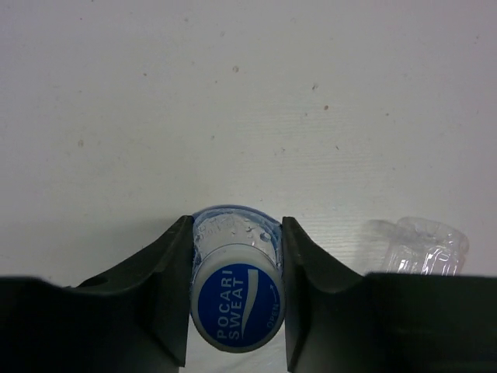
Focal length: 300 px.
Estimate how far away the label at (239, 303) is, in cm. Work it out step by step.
Real span ≈ 3.0 cm
Edge pixels: (239, 263), (239, 346)
Span in pixels = 346 - 263 = 83 px
Depth = focal length × real span / span in pixels = 300 × 3.0 / 83 = 10.8 cm
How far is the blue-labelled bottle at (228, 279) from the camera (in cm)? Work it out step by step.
Real span ≈ 3.3 cm
Edge pixels: (192, 279), (282, 279)
Span in pixels = 282 - 192 = 90 px
Depth = focal length × real span / span in pixels = 300 × 3.3 / 90 = 11.0 cm
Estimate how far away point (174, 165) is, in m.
0.306
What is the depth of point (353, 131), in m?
0.329
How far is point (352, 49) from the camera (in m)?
0.349
